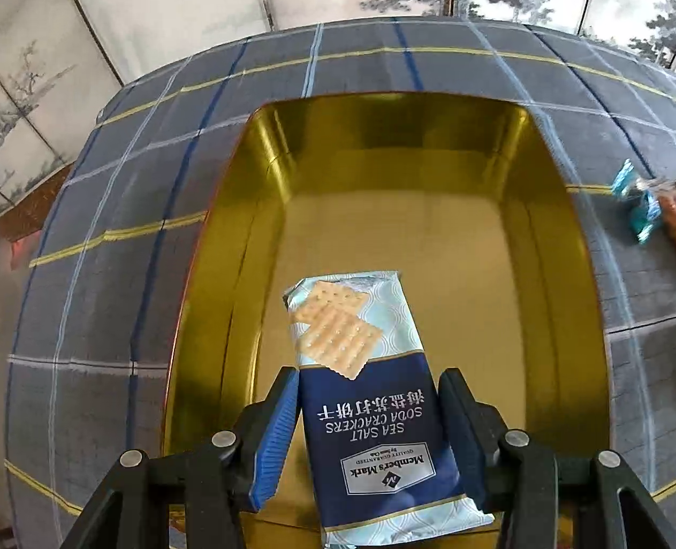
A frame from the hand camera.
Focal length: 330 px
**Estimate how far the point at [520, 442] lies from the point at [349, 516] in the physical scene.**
5.6 centimeters

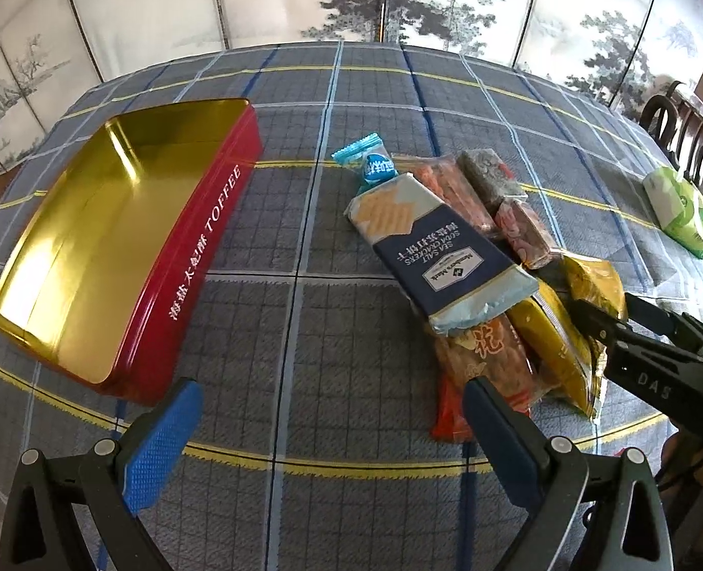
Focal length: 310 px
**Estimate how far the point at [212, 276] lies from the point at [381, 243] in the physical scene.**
11.0 centimeters

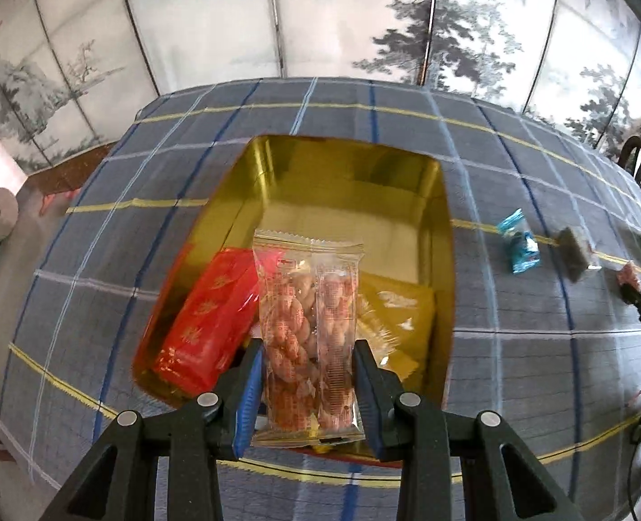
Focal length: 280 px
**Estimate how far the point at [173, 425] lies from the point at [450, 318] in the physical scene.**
14.5 centimeters

